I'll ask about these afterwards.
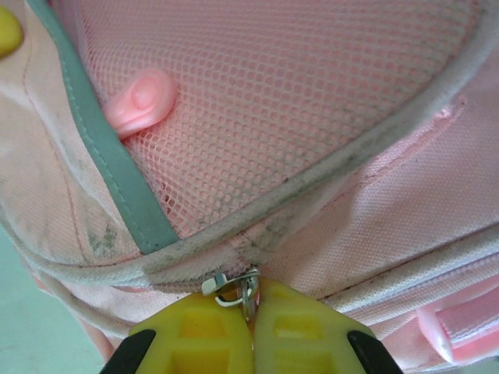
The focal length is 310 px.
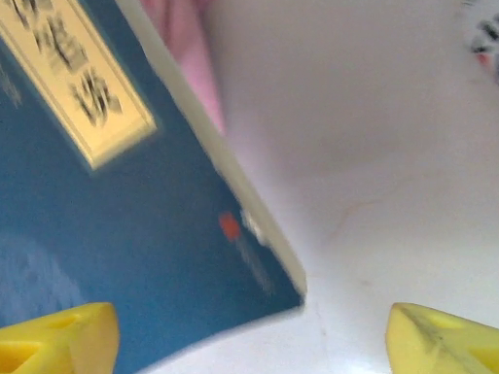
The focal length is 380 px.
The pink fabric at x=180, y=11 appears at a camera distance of 26.0 centimetres.
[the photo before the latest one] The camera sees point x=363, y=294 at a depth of 9.0 centimetres.
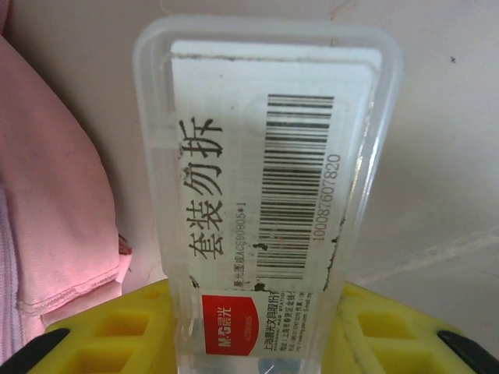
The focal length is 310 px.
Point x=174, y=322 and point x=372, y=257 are 9.1 centimetres apart.
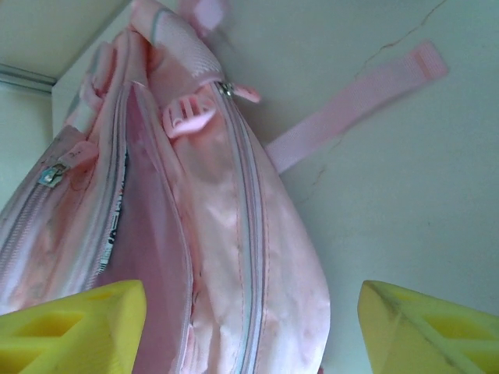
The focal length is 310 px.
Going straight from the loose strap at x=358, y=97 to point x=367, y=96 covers 0.6 centimetres.
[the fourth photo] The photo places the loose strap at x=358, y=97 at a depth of 22.1 centimetres.
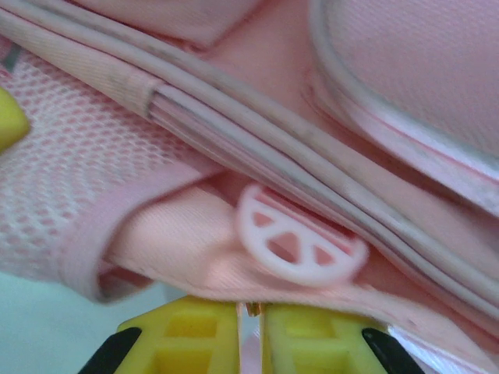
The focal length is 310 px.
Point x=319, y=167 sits 7.8 centimetres from the camera.
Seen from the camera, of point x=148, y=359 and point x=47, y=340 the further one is point x=47, y=340.
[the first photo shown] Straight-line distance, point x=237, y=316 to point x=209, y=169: 3.6 centimetres.
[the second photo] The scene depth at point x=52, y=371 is 6.6 centimetres.
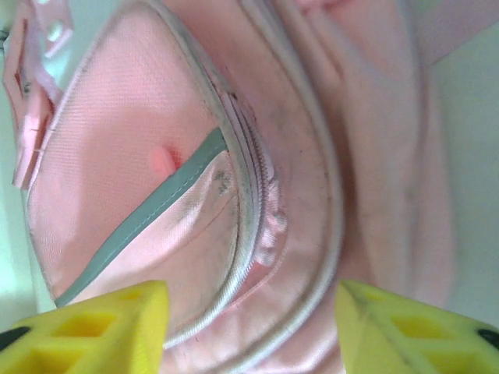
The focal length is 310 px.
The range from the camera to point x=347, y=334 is 8.5 centimetres.
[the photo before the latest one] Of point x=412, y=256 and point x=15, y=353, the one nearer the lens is point x=412, y=256.
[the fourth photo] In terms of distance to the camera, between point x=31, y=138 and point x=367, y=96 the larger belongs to point x=31, y=138.
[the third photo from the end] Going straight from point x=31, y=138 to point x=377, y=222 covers 71.9 centimetres.
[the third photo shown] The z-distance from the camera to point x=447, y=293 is 12.2 centimetres.
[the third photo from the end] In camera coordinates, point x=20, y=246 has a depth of 16.6 centimetres.
